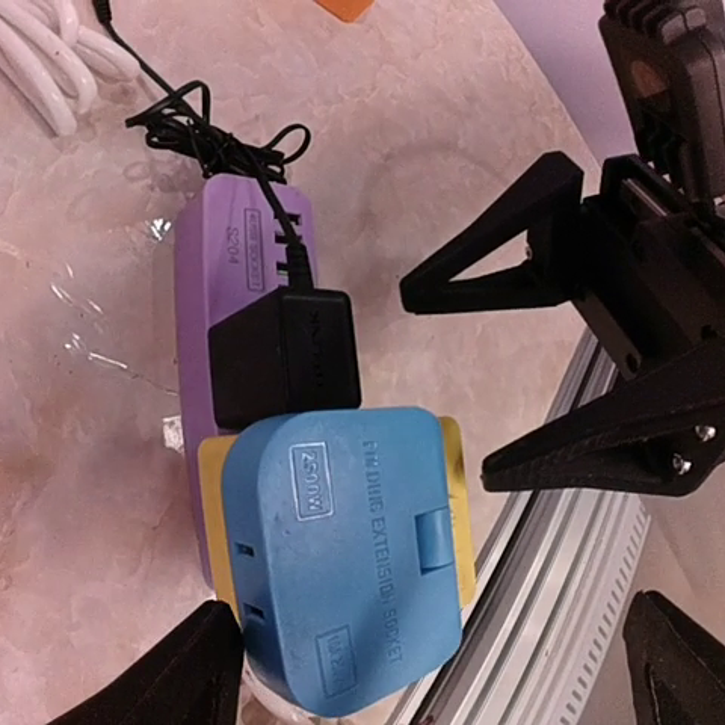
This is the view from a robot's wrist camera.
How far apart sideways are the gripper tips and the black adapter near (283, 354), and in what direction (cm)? left 3.7 centimeters
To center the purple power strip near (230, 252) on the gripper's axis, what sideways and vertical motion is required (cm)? left 7.0 centimeters, up 4.3 centimeters
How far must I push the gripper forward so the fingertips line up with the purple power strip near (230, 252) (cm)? about 11.8 centimeters
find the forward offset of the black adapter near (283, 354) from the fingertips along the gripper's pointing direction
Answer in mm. about 59 millimeters
